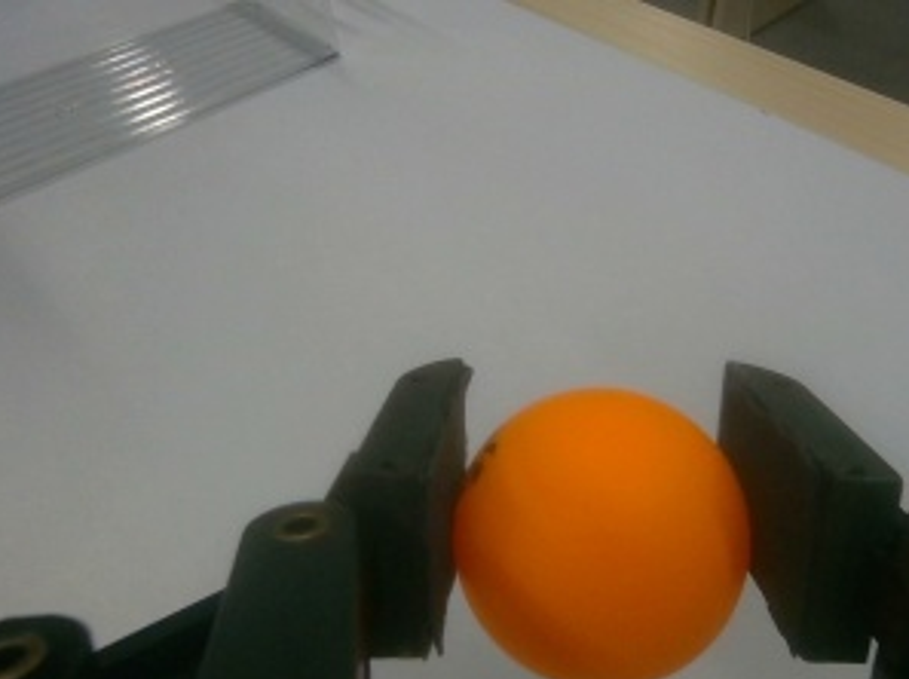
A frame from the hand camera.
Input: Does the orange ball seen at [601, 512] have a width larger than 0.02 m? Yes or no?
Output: yes
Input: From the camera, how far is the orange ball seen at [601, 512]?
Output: around 75 mm
